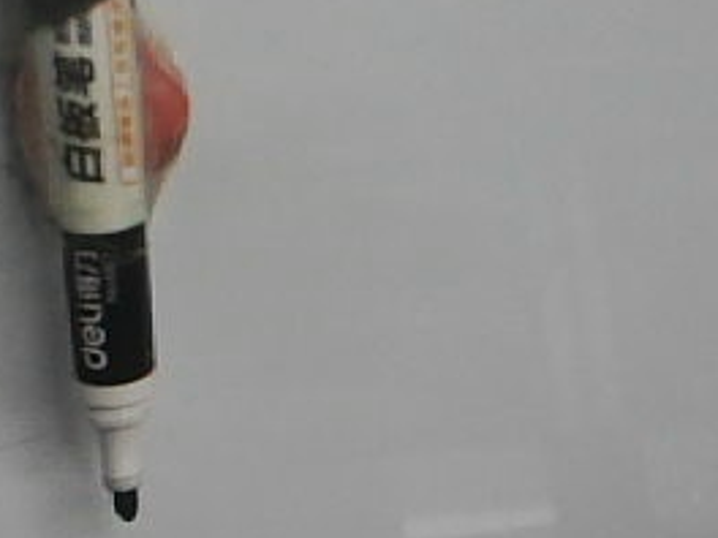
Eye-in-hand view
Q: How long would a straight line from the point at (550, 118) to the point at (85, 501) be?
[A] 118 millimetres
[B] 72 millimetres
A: A
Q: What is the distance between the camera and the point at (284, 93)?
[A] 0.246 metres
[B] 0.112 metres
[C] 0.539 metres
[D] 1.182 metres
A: A
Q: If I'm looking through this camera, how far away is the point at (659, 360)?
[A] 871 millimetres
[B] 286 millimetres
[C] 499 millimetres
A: B
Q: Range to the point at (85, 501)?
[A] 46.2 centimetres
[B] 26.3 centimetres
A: B
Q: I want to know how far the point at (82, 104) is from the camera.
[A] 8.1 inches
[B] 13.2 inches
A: A
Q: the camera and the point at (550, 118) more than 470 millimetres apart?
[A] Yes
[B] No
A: B
